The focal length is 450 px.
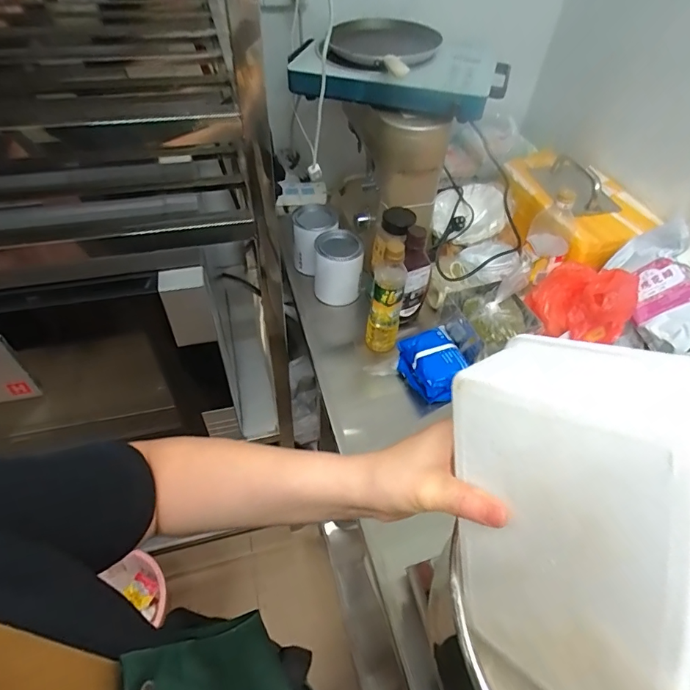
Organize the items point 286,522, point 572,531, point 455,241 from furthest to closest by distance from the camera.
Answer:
point 455,241
point 286,522
point 572,531

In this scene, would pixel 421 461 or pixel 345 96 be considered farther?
pixel 345 96

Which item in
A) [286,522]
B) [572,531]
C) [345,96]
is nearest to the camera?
[572,531]

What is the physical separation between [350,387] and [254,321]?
347 millimetres

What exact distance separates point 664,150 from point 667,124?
58 millimetres

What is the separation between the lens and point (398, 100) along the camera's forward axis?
80.0cm

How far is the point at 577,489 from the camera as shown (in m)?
0.22

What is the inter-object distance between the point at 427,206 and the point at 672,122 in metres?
0.63

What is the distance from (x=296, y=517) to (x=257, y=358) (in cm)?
82.4

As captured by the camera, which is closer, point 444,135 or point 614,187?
point 444,135

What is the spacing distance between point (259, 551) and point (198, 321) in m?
0.99

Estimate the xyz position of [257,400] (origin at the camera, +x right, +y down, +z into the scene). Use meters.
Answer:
(-0.217, 0.137, 1.106)

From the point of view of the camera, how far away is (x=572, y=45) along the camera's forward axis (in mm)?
1031

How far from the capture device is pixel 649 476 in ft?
0.62

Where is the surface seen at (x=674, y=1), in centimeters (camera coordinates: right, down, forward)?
(66.1, -69.1, 89.6)

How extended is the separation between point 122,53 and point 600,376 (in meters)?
0.68

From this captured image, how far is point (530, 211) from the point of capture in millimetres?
968

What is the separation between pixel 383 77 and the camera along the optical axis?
31.63 inches

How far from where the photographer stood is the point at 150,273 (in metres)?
0.64

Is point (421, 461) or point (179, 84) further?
point (179, 84)

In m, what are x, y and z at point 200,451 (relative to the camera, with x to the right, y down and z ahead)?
(-0.124, 0.092, 0.383)

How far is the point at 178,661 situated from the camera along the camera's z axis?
24.0cm

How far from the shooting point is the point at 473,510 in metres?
0.28
